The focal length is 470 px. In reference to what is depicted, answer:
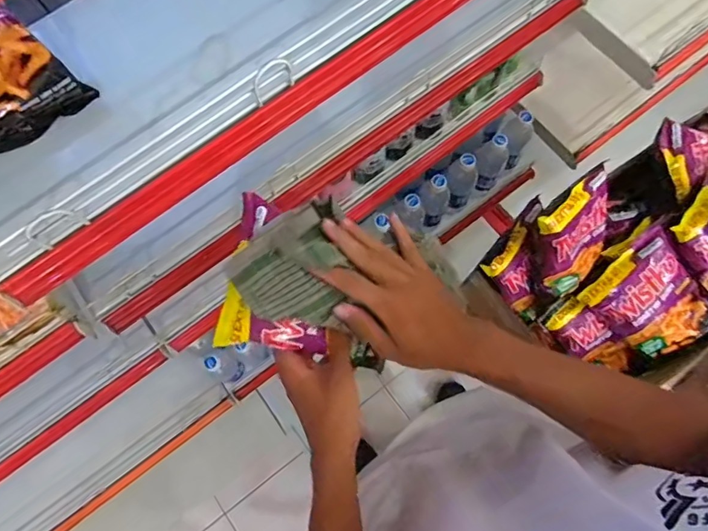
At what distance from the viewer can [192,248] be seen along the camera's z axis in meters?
0.643

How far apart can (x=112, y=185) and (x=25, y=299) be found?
5.50 inches

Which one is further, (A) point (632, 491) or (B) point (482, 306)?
(B) point (482, 306)

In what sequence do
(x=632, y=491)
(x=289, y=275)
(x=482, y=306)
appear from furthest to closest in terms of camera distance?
(x=482, y=306) → (x=289, y=275) → (x=632, y=491)

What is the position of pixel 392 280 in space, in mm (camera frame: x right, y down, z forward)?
(35, 14, 438)

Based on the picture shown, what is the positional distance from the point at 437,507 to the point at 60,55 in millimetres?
602

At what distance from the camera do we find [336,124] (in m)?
0.669

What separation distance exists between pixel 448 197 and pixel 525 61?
290 mm

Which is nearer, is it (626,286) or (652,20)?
(626,286)

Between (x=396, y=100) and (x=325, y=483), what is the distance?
0.514 meters

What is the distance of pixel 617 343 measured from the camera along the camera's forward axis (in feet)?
2.522

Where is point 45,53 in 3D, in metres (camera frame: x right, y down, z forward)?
(-0.286, -0.196, 0.425)

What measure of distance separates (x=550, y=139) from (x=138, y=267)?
95.5 centimetres

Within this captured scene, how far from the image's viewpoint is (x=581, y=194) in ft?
2.110

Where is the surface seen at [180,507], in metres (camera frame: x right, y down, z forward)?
(-0.513, 0.715, 1.381)

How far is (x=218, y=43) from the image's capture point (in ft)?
1.565

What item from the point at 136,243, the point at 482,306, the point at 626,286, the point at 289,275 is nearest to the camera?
the point at 289,275

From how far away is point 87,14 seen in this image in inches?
20.77

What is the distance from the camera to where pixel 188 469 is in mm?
1380

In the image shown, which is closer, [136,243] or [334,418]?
[334,418]

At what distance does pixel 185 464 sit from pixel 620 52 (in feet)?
4.809

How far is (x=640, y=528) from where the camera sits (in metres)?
0.266

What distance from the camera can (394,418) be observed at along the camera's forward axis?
1408 millimetres
